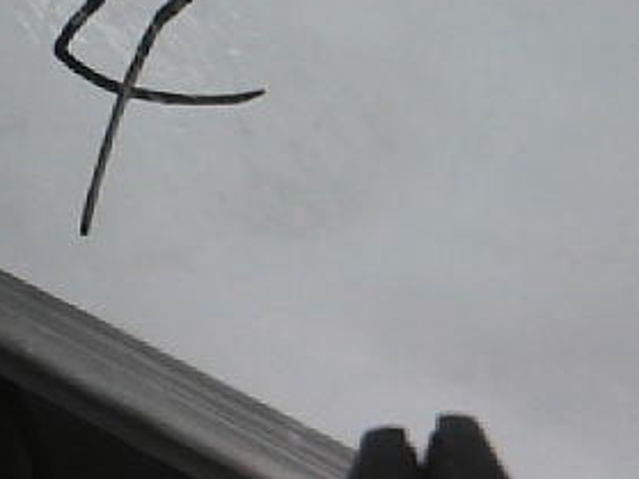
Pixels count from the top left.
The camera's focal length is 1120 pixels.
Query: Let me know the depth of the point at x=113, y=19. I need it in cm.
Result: 32.1 cm
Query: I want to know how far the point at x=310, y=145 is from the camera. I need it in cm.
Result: 30.1 cm
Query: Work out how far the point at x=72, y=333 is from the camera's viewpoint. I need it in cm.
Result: 33.1 cm
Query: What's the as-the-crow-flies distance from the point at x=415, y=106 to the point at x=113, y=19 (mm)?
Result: 93 mm
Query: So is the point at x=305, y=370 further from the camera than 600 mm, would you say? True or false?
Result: false
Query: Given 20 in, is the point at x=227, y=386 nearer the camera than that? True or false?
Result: true
